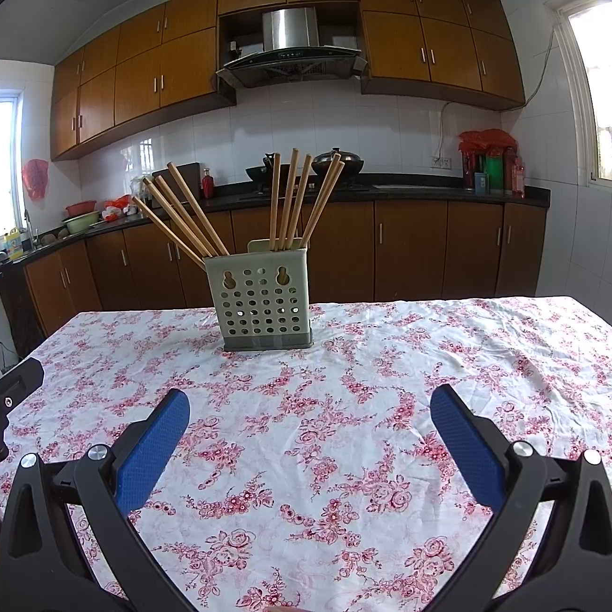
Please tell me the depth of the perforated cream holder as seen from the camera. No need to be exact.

The scene depth at the perforated cream holder is 14 inches.

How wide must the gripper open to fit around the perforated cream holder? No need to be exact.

To fit around the perforated cream holder, the fingers should spread 5 inches.

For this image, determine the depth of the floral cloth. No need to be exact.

The floral cloth sits 8 inches from the camera.

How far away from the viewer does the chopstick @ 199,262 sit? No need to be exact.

The distance from the camera to the chopstick @ 199,262 is 14 inches.

